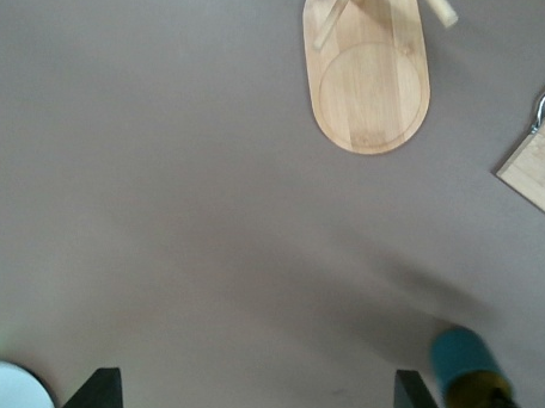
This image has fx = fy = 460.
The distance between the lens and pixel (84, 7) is 0.566 meters.
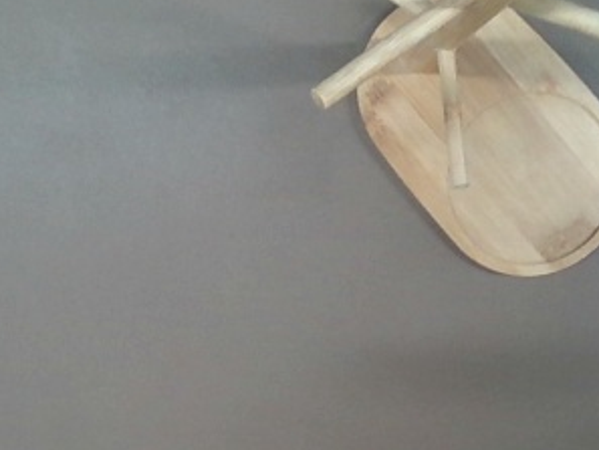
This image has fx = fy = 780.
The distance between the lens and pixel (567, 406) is 0.583 meters.
